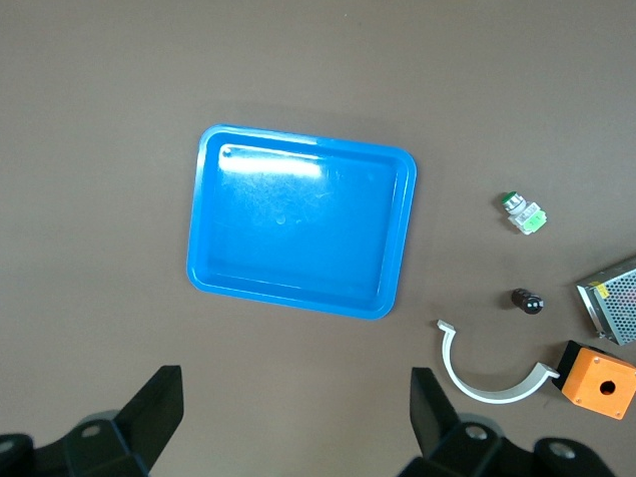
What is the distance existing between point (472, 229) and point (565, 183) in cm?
15.2

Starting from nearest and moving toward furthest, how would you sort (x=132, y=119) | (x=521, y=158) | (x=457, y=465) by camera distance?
(x=457, y=465), (x=521, y=158), (x=132, y=119)

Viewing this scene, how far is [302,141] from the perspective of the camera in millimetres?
585

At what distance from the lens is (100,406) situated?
2.265 feet

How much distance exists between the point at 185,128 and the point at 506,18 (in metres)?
0.511

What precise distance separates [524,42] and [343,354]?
0.549 metres

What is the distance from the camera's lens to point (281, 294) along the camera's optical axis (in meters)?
0.621

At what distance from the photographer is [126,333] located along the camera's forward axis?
0.671 meters

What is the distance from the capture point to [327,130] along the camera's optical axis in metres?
0.603

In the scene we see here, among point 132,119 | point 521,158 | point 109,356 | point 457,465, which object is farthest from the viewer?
point 109,356

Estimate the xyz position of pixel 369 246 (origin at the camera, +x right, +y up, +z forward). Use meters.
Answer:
(0.081, -0.012, 0.615)

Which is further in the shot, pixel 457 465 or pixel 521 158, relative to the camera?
pixel 521 158

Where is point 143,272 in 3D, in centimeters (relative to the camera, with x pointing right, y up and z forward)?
(-29.5, -5.7, 65.6)

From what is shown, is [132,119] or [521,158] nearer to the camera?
[521,158]

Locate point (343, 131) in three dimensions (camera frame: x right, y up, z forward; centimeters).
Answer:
(3.9, 16.5, 60.1)

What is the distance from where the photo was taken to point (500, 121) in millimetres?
578

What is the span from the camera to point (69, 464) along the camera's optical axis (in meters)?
0.093

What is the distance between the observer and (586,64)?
55.9cm

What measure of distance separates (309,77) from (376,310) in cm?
37.3

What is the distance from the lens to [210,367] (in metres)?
0.663

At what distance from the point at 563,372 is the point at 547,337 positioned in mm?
55

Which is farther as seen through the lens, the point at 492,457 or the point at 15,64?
the point at 15,64

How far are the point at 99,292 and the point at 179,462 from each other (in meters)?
0.336
